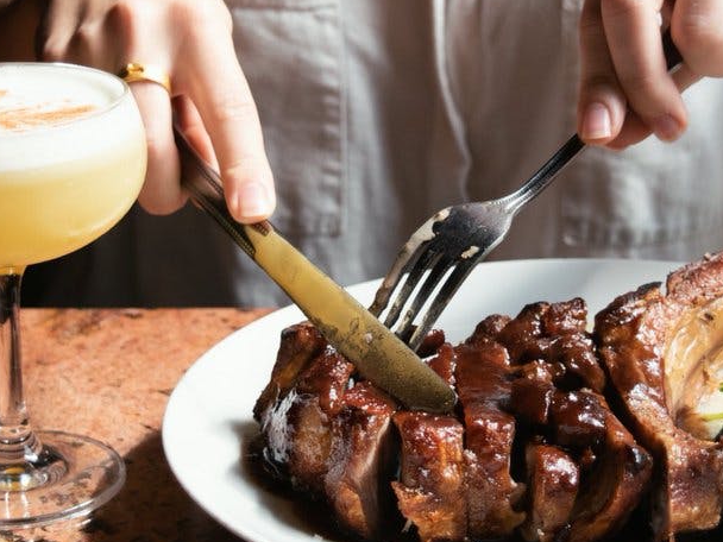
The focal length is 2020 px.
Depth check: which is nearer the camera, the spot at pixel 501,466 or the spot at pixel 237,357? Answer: the spot at pixel 501,466
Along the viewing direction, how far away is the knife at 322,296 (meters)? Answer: approximately 0.624 metres
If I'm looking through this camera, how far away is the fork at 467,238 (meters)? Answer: approximately 0.671 metres
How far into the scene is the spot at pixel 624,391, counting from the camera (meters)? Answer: approximately 0.606 metres
